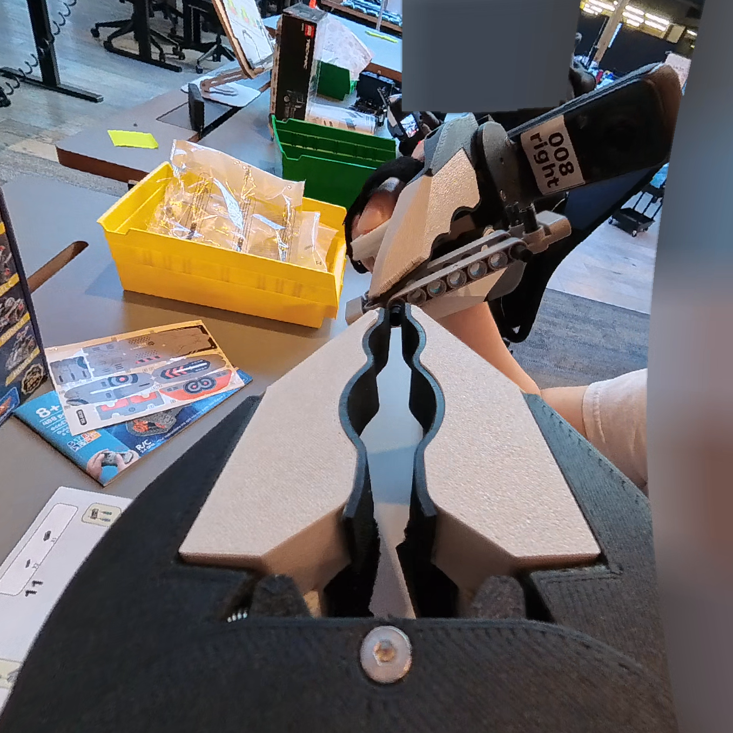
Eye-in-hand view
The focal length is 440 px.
> Estimate how far from the lens point (x=269, y=646) is. Answer in a sentence.
I'd say 53 mm.
> Checking: how far is point (x=267, y=583) from my camera right now? Answer in a sentence.
I'd estimate 63 mm.
> 300 mm: is point (x=278, y=198) farther than that from the camera?
yep
> Using depth, how far is point (x=210, y=122) from point (x=533, y=410)? Tell me briefly.
Roughly 1236 mm.
> How far is point (x=183, y=355) from where the picture was taken? Tell me briefly.
Close to 542 mm.
> Camera distance of point (x=532, y=433)? Tell me briefly.
83 mm, roughly.
> Tell me the distance from the viewpoint to point (x=210, y=122). Answer in a sentence.
The camera is 1081 mm from point (x=210, y=122).
